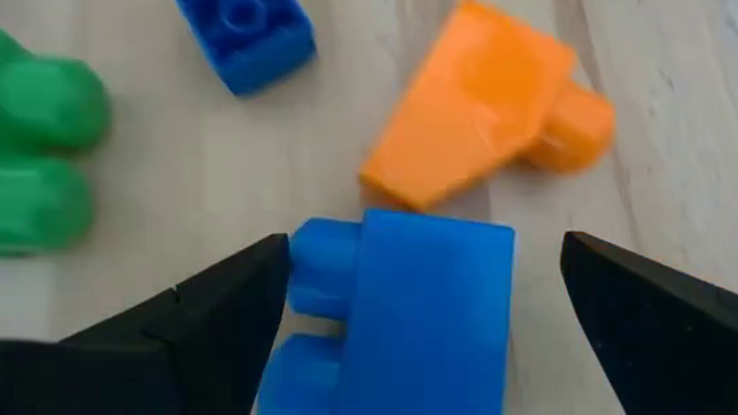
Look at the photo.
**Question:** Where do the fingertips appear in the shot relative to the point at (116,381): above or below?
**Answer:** The fingertips appear above the point at (116,381) in the shot.

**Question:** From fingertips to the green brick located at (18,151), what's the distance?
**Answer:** Approximately 12.0 cm.

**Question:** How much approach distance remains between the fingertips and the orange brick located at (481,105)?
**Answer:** Close to 2.2 cm.

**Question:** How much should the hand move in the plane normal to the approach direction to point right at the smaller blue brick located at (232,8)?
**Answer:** It's 5.8 cm left and 5.6 cm up in the gripper's frame.

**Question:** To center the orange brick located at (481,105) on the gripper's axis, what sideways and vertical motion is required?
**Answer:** Aligning the claw with the orange brick located at (481,105) in the tool frame takes 1.6 cm right and 3.1 cm up.

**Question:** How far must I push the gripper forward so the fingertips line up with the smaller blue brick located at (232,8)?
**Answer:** The smaller blue brick located at (232,8): 4.8 cm.

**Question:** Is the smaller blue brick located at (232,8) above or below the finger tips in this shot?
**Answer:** In the shot, the smaller blue brick located at (232,8) is above the finger tips.

